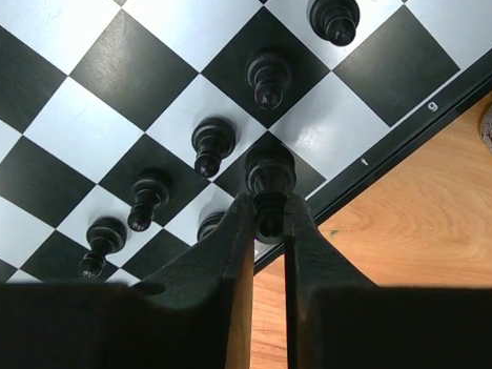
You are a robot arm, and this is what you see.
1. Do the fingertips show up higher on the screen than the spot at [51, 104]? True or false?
False.
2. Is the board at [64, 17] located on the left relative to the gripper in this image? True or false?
True
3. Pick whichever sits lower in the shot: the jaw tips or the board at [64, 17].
The jaw tips.
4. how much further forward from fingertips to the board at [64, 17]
About 4 cm.
